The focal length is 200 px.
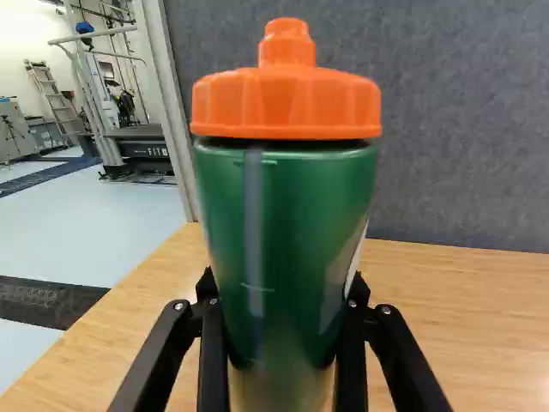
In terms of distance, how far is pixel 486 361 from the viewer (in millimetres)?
209

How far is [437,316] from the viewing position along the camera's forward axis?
259 millimetres

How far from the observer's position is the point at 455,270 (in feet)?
1.080

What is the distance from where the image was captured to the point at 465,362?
210 mm

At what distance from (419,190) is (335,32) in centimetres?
29.4

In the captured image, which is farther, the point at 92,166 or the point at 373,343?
the point at 92,166

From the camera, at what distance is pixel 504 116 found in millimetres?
300

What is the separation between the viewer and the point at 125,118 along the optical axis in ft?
15.599

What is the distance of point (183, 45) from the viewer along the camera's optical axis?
0.350 m

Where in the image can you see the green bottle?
(288, 215)

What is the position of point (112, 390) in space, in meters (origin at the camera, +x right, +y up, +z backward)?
(-0.166, -0.173, -0.194)

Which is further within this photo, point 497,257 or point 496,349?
point 497,257

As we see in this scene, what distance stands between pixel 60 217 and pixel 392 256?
272.0cm

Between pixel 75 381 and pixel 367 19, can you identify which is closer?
pixel 75 381

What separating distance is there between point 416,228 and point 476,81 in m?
0.255

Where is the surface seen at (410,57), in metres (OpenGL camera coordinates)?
(0.189, 0.229, -0.293)

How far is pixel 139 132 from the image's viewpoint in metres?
2.291

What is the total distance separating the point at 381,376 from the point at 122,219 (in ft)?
7.336
